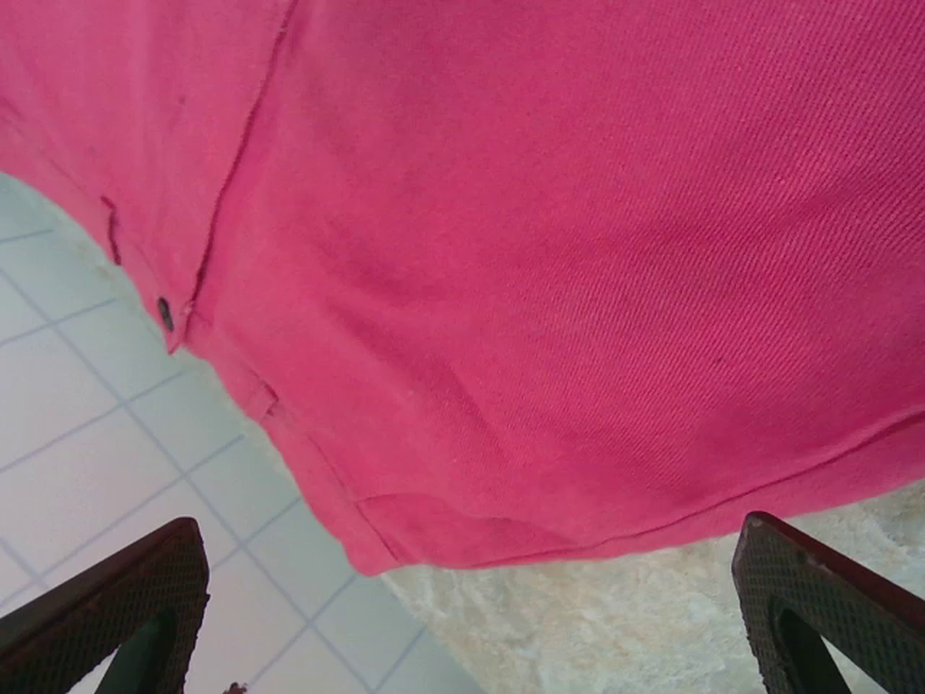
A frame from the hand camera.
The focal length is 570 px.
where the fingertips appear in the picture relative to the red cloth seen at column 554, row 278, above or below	below
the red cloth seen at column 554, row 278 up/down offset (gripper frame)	up by 1.1 centimeters
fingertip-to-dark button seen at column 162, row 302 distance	29.6 centimeters
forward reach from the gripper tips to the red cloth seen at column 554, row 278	10.6 centimeters
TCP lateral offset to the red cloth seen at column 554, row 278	right by 2.8 centimeters
